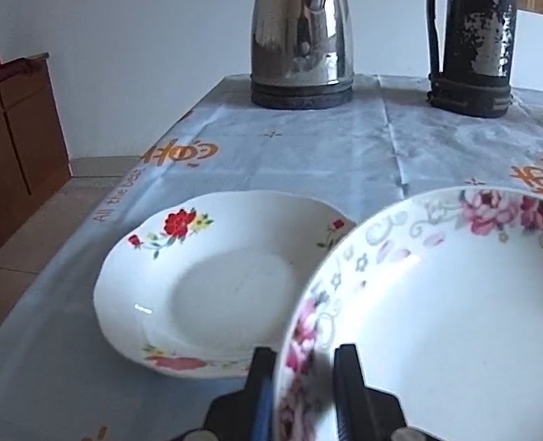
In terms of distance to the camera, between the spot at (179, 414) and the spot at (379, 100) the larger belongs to the spot at (379, 100).
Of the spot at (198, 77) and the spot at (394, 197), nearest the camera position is the spot at (394, 197).
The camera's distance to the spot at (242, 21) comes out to 177 centimeters.
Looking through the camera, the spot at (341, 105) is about 61 centimeters away.
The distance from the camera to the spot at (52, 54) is 202 centimeters.
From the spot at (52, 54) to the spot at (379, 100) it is 210 centimeters.
